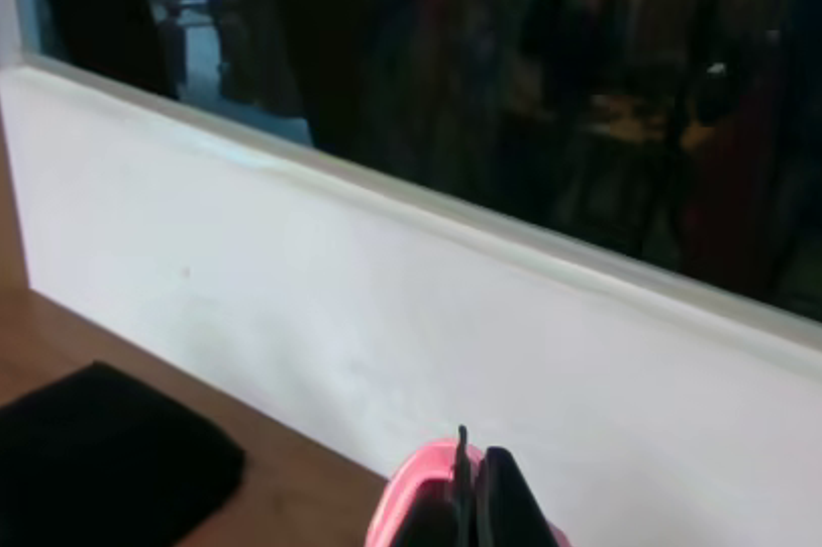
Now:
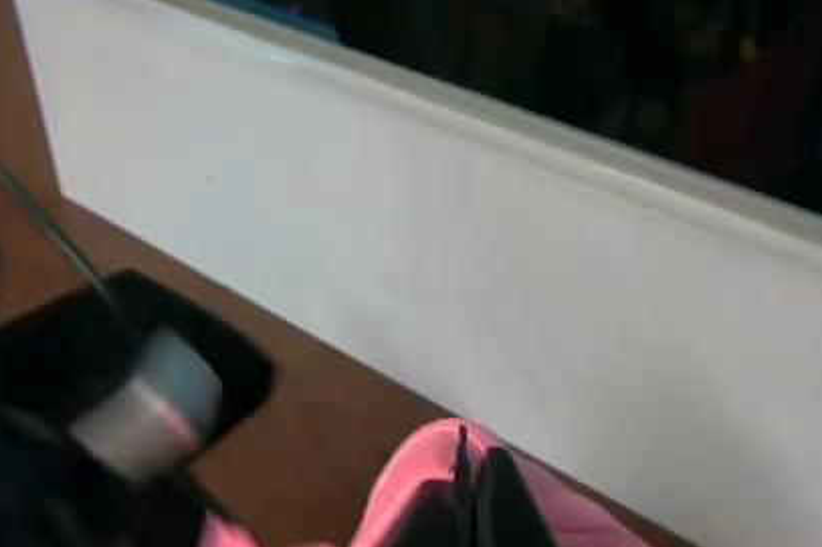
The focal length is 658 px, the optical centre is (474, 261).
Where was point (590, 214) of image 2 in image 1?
[553, 299]
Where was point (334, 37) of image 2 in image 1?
[307, 140]
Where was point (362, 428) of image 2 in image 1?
[334, 519]
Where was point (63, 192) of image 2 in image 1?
[32, 286]
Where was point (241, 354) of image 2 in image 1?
[212, 446]
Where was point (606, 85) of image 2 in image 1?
[563, 179]
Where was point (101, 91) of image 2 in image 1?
[79, 188]
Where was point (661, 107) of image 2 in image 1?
[614, 198]
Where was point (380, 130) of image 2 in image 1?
[351, 222]
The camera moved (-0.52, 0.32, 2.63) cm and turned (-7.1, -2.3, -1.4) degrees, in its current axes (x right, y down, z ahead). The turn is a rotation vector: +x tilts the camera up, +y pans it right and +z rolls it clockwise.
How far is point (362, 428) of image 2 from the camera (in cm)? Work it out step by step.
In image 1: (334, 519)
Lens distortion: small
Without the rotation = (334, 519) rotated by (7.1, 2.3, 1.4) degrees = (361, 424)
Disparity in y = 424 - 428 = -4 px, too small to triangulate
Depth by eye ≈ 77.4 cm
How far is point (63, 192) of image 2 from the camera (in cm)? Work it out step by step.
In image 1: (32, 286)
Lens distortion: small
Without the rotation = (32, 286) rotated by (7.1, 2.3, 1.4) degrees = (68, 194)
Disparity in x = 68 - 63 = 5 px, too small to triangulate
Depth by eye ≈ 107.5 cm
